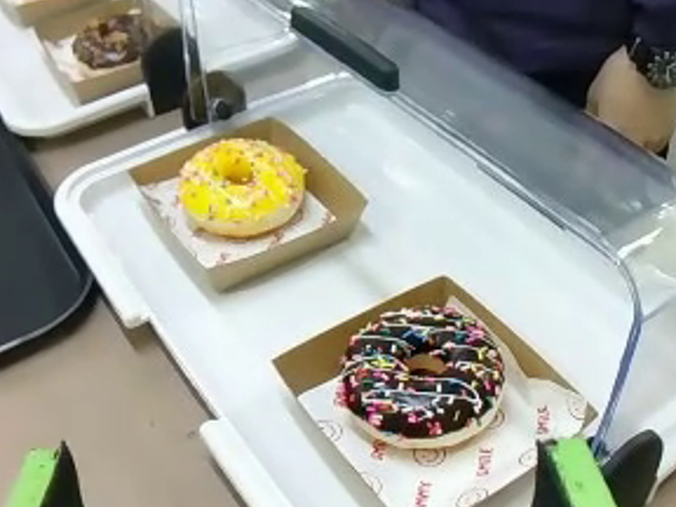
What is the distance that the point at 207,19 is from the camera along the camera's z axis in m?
0.69

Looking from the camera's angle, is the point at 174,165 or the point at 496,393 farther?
the point at 174,165

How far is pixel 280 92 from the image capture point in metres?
0.73

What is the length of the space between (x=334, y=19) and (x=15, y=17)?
577mm

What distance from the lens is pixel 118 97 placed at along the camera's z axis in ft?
2.42

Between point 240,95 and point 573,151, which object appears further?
point 240,95

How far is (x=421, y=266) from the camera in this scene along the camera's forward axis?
0.59 metres

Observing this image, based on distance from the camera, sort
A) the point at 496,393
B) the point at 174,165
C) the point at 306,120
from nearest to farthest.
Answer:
1. the point at 496,393
2. the point at 174,165
3. the point at 306,120

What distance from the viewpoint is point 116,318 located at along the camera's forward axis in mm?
564

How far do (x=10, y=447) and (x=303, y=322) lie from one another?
203 mm

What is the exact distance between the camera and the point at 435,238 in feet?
2.00

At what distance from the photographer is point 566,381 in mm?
470

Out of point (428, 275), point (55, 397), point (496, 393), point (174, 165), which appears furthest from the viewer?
point (174, 165)

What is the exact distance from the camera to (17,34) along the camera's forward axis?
2.853ft

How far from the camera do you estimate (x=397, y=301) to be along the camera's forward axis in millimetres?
519

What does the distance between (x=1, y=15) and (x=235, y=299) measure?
560mm

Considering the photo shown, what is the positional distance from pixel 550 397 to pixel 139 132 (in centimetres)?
44.3

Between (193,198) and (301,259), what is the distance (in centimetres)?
9.0

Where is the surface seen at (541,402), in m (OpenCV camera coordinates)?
(0.113, 0.085, 0.463)

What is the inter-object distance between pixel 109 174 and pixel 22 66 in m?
0.25

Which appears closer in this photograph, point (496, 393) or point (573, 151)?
point (573, 151)

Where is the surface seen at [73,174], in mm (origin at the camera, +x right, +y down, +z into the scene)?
(-207, -60, 642)

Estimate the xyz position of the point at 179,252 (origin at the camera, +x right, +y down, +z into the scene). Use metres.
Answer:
(-0.114, 0.000, 0.603)
